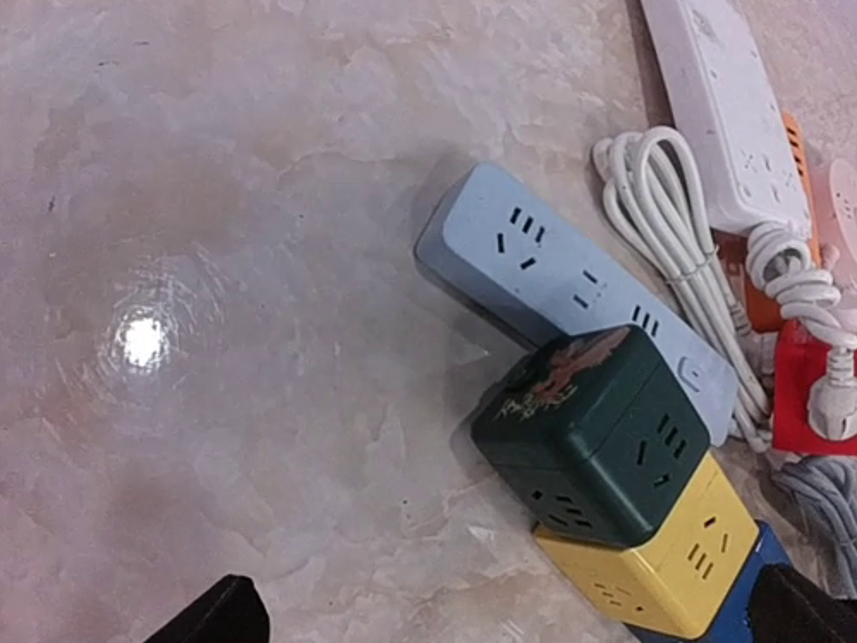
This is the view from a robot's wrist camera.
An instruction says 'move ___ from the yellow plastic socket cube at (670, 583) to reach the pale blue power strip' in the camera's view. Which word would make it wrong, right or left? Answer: right
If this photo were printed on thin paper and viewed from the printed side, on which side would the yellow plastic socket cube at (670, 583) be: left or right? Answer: right
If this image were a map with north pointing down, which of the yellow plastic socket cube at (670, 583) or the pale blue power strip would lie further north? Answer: the yellow plastic socket cube
